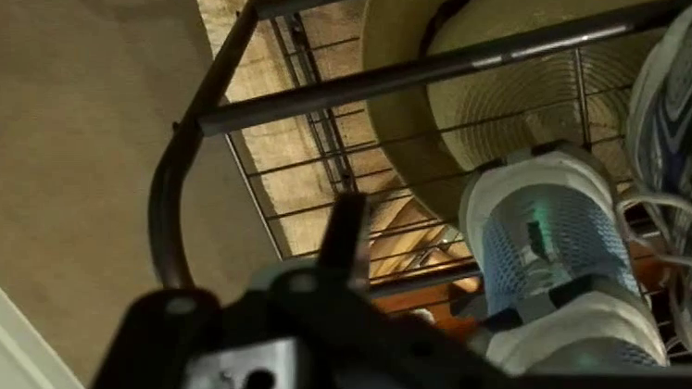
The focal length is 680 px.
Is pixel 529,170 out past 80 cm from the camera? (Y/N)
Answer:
N.
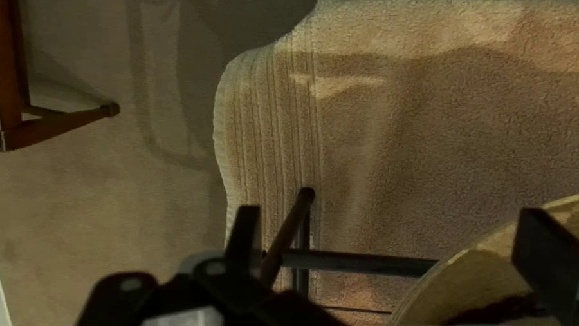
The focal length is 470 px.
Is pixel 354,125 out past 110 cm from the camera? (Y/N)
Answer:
N.
